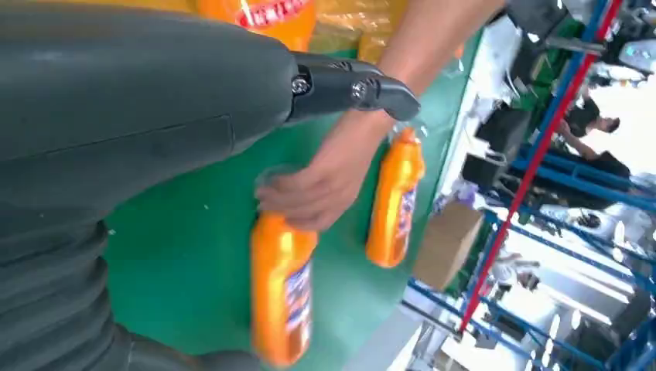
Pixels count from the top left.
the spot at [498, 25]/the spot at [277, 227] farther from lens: The spot at [498, 25].
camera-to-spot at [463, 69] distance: 67 cm.
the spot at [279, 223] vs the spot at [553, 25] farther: The spot at [553, 25].
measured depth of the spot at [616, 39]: 225 cm.
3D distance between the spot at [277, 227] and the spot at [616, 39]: 296 cm.
